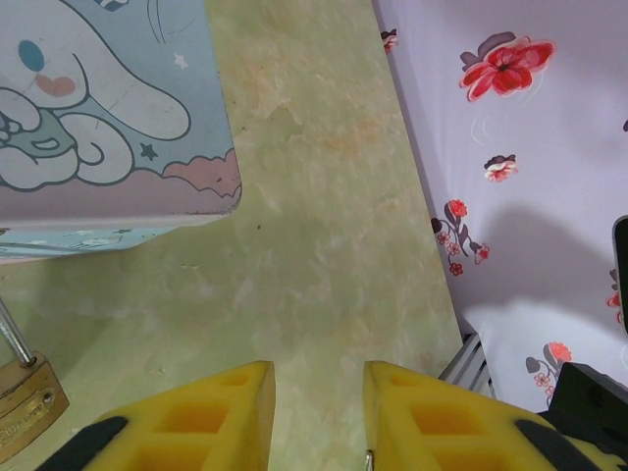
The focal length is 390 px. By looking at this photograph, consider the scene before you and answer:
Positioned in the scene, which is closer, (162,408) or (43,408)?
(162,408)

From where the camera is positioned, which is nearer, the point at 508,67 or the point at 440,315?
the point at 440,315

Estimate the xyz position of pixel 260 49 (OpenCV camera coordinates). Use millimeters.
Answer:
(-44, -151, 312)

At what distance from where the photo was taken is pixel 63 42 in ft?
0.355

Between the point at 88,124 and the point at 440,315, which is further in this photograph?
the point at 440,315

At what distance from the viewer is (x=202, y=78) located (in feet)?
0.485

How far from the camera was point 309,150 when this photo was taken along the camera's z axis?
33.7 centimetres

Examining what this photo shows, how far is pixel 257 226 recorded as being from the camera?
26.3 centimetres

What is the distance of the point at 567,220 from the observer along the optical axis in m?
0.517

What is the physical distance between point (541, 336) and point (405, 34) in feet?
1.639

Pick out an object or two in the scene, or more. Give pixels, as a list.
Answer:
- key (368, 459)

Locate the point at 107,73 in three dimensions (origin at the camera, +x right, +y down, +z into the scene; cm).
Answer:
(-6.3, -5.0, 11.7)

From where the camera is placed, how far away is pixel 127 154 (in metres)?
0.116

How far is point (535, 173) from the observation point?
0.531 metres

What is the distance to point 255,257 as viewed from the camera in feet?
0.835

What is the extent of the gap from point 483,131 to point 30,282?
1.872 ft

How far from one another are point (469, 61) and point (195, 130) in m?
0.544

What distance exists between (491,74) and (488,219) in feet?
0.683
